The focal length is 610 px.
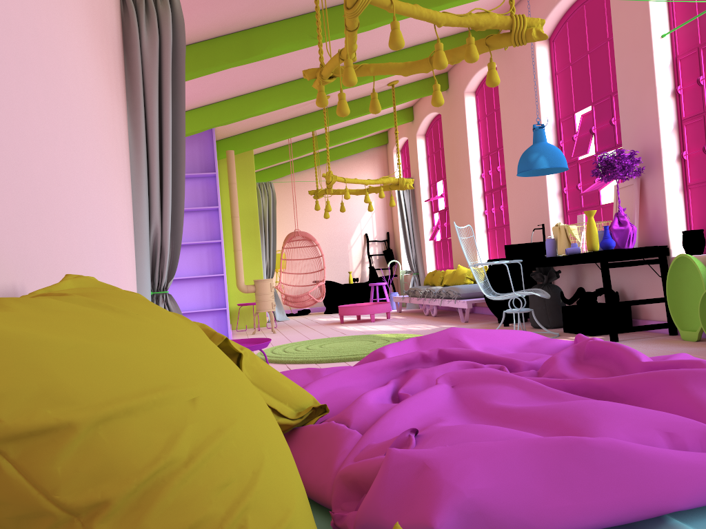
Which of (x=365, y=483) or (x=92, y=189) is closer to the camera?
(x=365, y=483)

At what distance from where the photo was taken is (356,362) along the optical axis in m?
5.39

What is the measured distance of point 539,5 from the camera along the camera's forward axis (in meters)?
7.41

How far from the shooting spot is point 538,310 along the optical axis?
6.89 m

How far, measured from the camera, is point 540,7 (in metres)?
7.38

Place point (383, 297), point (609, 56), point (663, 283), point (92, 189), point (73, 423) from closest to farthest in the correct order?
point (73, 423), point (92, 189), point (663, 283), point (609, 56), point (383, 297)

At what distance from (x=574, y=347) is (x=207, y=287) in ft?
23.4

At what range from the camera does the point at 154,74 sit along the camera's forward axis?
391 centimetres

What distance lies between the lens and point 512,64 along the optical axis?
8188 mm

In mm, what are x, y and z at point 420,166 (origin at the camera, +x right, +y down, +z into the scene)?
(1379, -2138, 12414)

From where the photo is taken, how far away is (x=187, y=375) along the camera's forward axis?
3.23ft

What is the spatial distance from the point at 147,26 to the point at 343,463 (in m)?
3.53

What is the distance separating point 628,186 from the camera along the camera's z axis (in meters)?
5.97

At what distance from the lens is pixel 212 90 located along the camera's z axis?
283 inches

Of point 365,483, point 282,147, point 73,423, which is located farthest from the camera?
point 282,147

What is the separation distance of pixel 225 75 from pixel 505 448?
6.45 metres

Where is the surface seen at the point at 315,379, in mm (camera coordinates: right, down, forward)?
(-142, 407, 2310)

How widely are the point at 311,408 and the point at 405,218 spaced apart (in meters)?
11.1

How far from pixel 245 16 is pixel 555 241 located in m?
3.87

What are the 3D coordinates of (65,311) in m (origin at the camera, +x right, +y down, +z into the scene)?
(-0.44, 0.06, 0.93)

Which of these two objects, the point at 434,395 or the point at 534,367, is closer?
the point at 434,395

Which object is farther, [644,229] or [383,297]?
[383,297]

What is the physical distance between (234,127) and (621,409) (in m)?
8.59
